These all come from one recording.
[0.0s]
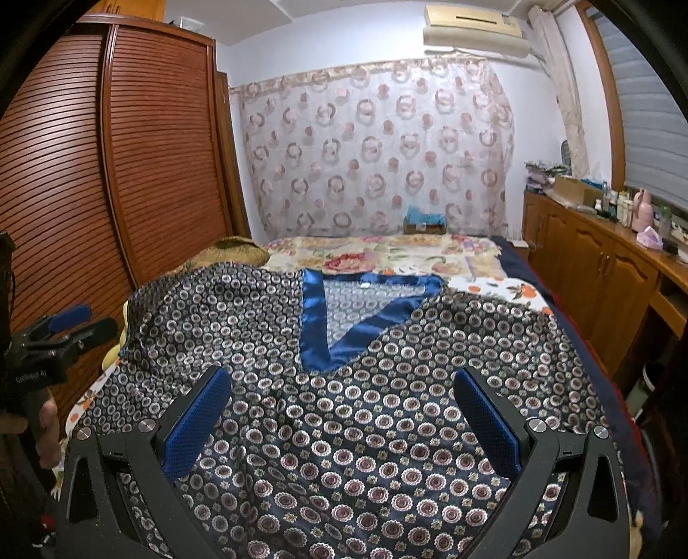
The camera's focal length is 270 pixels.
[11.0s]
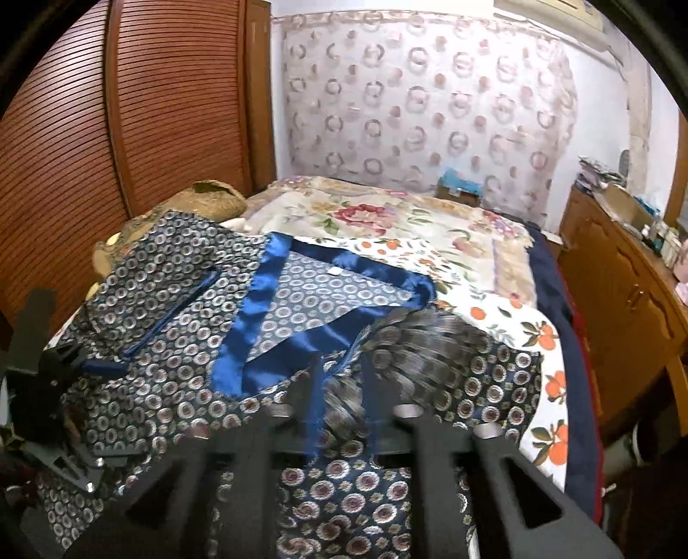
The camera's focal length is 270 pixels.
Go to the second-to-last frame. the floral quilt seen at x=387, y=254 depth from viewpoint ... 1.2 m
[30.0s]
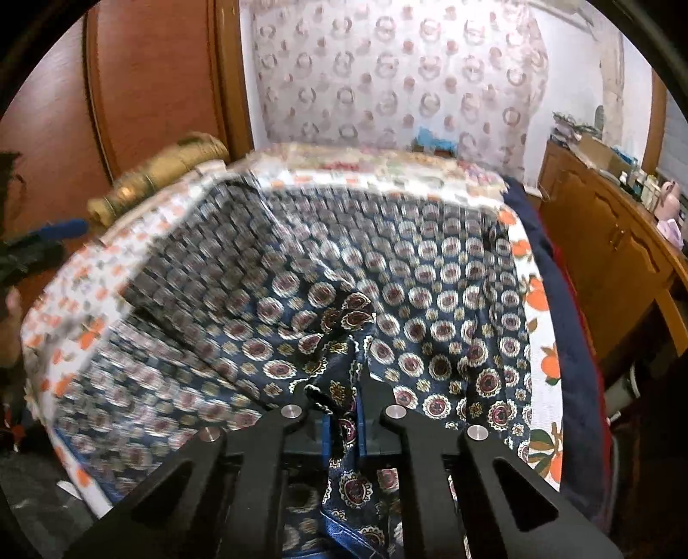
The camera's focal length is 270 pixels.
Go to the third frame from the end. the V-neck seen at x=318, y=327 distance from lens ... 0.3 m
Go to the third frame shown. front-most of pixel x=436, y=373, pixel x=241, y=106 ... Pixel x=436, y=373
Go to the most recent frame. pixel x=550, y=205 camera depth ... 1.3 m
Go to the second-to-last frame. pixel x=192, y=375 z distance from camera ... 0.2 m
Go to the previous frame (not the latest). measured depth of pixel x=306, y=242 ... 0.4 m
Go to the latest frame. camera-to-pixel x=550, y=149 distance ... 1.2 m
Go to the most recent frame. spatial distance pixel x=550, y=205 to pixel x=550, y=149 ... 0.4 m
